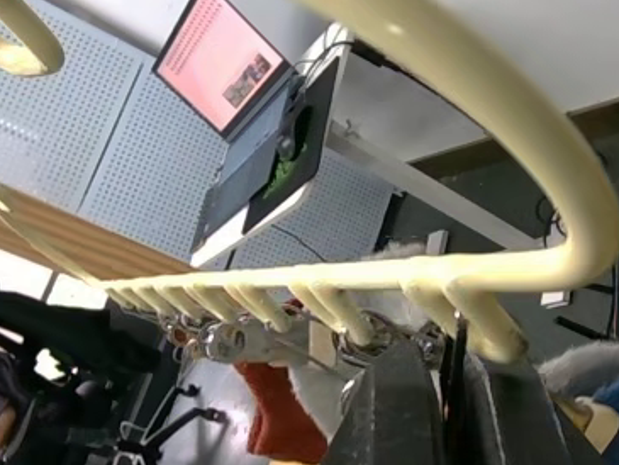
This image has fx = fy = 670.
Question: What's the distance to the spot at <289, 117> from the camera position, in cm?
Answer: 132.5 centimeters

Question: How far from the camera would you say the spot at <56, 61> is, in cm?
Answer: 12.7 centimeters

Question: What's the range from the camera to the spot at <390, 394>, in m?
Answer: 0.078 meters

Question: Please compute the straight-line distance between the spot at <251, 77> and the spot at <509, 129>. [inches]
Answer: 58.0 inches

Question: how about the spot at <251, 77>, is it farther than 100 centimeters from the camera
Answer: yes

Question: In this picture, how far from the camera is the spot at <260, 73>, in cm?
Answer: 147.8 centimeters

